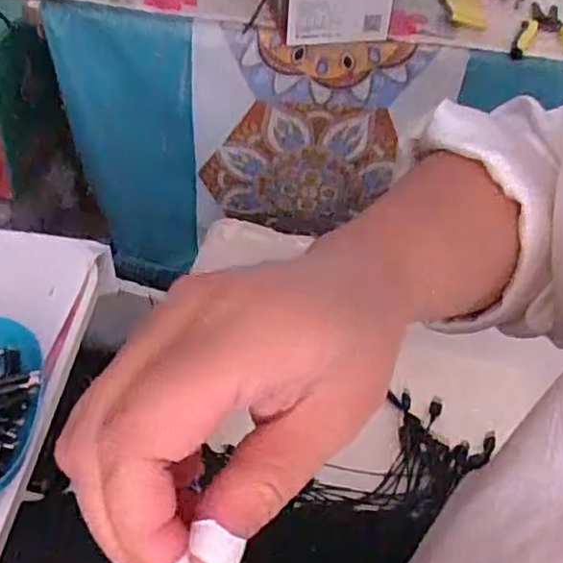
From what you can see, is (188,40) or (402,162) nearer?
(402,162)

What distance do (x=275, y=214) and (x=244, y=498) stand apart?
2.701 feet

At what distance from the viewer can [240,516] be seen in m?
0.175

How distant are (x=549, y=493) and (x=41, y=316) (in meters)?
0.358

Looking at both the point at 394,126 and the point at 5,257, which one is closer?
the point at 5,257

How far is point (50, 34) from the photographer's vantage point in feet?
2.634

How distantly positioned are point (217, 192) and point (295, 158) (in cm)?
12.4

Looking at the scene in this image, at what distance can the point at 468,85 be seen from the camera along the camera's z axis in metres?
0.839

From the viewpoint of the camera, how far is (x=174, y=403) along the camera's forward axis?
0.543 ft

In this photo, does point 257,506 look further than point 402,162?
No

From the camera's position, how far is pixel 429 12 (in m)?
0.852

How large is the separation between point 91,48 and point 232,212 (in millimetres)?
293

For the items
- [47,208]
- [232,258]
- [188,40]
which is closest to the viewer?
[188,40]

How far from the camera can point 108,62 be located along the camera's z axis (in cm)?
82.3

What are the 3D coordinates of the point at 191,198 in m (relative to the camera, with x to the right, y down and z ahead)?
(-0.127, -0.117, 0.970)

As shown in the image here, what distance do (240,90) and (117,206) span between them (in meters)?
0.260

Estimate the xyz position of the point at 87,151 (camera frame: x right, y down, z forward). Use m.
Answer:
(-0.260, -0.174, 0.916)

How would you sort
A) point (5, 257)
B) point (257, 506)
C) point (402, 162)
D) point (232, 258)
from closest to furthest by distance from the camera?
1. point (257, 506)
2. point (402, 162)
3. point (5, 257)
4. point (232, 258)

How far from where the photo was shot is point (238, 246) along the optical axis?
88.0 centimetres

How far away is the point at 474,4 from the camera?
2.923ft

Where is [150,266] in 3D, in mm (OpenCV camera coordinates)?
(-196, -22, 1021)

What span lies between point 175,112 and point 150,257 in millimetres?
239

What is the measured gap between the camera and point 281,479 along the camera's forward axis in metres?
0.185
